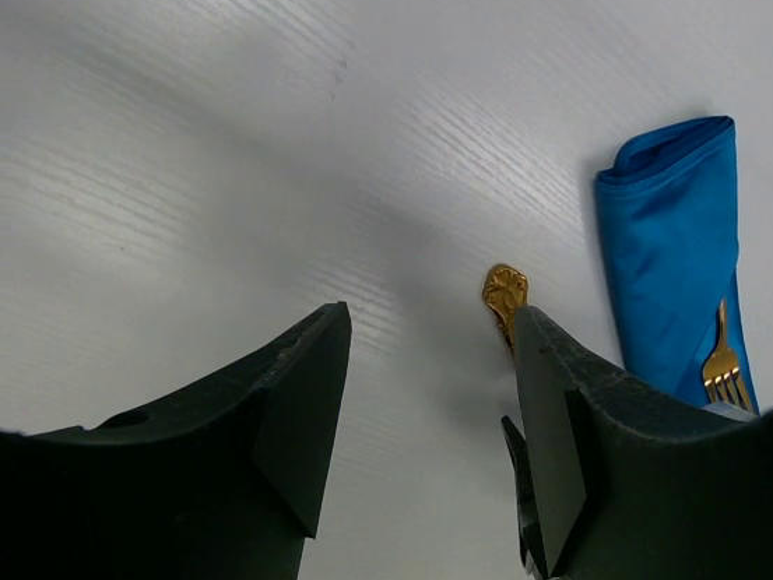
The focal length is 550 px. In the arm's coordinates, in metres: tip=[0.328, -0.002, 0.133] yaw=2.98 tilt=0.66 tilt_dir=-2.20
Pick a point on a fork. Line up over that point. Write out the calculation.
Fork: at (723, 362)
Where the gripper would land: (353, 214)
Gap right in the picture ≈ 0.240 m
Gap up in the picture ≈ -0.121 m
Picture right, in the arm's axes = (cos(yaw), sin(yaw)) = (cos(2.98), sin(2.98)) = (-0.987, 0.161)
Picture up, in the arm's axes = (-sin(yaw), cos(yaw)) = (-0.161, -0.987)
Move = gap right * picture right + gap up * picture up = 0.240 * (-0.987, 0.161) + (-0.121) * (-0.161, -0.987) = (-0.217, 0.158) m
New position = tip + move = (0.328, -0.002) + (-0.217, 0.158) = (0.111, 0.156) m
Length of the move = sqrt((-0.217)^2 + 0.158^2) = 0.268 m
Already lined up (within 0.02 m)? 0.268 >= 0.02, so no
